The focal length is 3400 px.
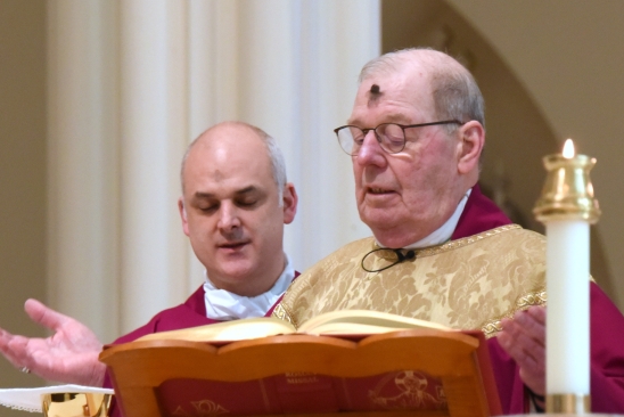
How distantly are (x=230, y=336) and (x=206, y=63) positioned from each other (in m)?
7.18

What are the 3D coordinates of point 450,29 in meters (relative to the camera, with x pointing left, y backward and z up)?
(-0.85, -20.95, 1.10)

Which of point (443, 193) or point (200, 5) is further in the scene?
point (200, 5)

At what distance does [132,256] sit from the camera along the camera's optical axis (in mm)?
12924

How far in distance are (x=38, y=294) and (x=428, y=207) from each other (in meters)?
11.8

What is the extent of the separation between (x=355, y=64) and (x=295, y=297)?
11.7 feet

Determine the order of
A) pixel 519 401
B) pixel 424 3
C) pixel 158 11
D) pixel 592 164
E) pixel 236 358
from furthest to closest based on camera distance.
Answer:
pixel 424 3 > pixel 158 11 > pixel 519 401 > pixel 236 358 > pixel 592 164

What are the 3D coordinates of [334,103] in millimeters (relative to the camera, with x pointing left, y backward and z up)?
(-85, -13069, 405)

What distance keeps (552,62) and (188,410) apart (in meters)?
14.5

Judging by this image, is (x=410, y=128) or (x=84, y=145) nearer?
(x=410, y=128)

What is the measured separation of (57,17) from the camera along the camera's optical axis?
45.8 ft

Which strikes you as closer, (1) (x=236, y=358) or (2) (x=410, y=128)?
(1) (x=236, y=358)

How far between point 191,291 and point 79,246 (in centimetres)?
90

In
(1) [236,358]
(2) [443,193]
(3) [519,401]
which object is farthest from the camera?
(2) [443,193]

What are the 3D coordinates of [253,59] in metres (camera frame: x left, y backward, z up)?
(0.22, -12.87, 0.56)

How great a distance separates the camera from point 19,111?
2080 cm

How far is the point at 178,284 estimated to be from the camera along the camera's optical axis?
12.9 metres

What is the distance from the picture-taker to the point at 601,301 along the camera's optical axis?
822cm

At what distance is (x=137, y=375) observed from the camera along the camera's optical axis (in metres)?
5.91

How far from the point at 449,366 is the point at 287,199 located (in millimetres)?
5724

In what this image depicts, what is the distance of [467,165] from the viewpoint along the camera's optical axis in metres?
9.00

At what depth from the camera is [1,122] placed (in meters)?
20.9

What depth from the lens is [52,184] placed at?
556 inches
